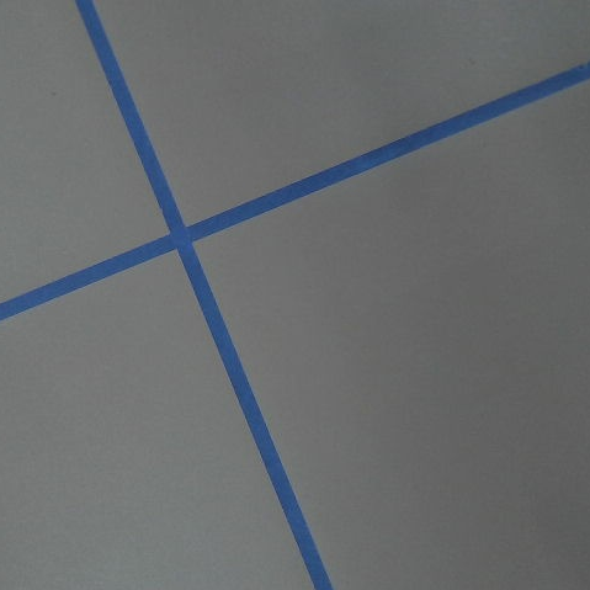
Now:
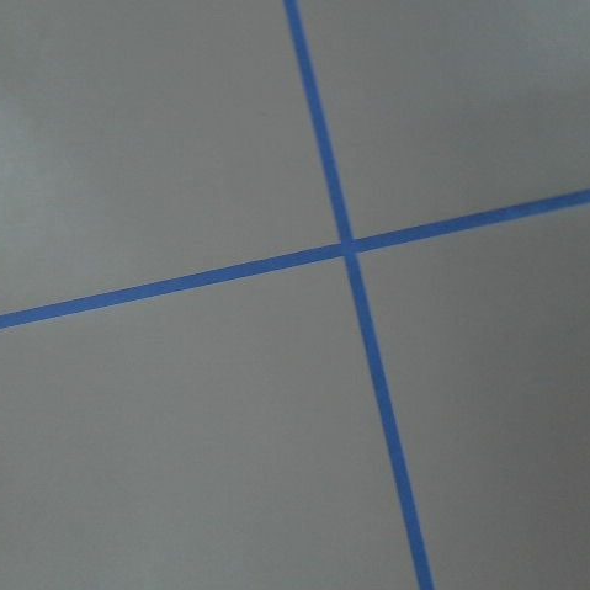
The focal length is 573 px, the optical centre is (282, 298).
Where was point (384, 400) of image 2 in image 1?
[252, 409]
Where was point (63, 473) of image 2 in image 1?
out of view
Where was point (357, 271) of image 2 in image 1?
[196, 263]
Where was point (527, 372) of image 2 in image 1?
[408, 346]
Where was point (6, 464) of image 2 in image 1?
out of view
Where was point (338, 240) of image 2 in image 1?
[167, 231]
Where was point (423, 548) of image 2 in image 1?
[323, 567]
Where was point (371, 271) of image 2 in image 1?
[212, 260]
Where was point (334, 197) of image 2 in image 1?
[153, 180]
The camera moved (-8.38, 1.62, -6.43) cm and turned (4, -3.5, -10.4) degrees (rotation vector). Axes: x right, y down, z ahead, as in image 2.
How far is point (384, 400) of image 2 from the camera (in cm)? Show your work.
Same point in image 1: (252, 409)
Lens distortion: small
Without the rotation = (252, 409) rotated by (-4, 3.5, 10.4) degrees = (263, 446)
Shift in x = 263 − 384 = -121 px
Pixels from centre = 263 − 282 = -19 px
Depth = (focal length × move right − pixels from centre × move ahead) / shift = (573 × (-8.38) − (-19) × (-6.43)) / (-121) = (-4801.74 − 122.17) / (-121) = -4923.91 / (-121) = 40.7 cm
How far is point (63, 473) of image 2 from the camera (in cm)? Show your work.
Same point in image 1: out of view, so can't triangulate
Estimated depth ≈ 41.8 cm
